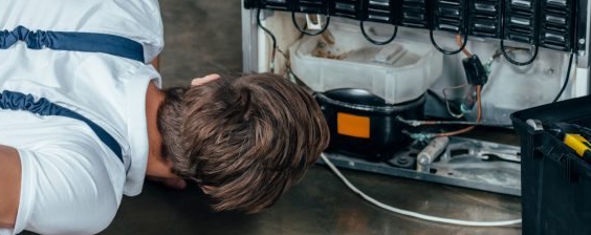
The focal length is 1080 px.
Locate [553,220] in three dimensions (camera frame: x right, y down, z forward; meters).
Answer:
(0.55, 0.22, 2.28)

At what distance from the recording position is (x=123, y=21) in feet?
7.57

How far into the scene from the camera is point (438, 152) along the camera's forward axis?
107 inches

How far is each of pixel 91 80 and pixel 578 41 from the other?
3.64 feet

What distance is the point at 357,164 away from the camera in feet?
9.09

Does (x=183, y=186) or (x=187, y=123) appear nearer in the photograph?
(x=187, y=123)

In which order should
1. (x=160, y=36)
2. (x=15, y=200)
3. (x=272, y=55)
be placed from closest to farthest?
1. (x=15, y=200)
2. (x=160, y=36)
3. (x=272, y=55)

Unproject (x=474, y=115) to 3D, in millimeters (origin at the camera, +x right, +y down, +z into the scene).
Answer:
(487, -4, 2936)

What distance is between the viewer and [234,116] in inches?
80.7

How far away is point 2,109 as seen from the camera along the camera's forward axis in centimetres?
200

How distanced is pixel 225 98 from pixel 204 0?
2.22 m

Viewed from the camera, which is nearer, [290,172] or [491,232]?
[290,172]

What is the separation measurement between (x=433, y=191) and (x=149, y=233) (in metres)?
0.71

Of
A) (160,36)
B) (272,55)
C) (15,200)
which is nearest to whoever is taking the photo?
(15,200)

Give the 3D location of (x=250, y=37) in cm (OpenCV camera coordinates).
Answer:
(-12, -21, 288)

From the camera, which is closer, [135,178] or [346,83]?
[135,178]

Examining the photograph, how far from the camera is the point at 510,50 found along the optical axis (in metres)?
2.79

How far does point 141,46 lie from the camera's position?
2310 mm

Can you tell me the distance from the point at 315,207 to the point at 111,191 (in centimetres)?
79

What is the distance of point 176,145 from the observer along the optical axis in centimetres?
211

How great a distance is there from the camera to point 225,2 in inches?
166

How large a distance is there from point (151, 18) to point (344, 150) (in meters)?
0.66

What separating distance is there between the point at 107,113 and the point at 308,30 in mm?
1012
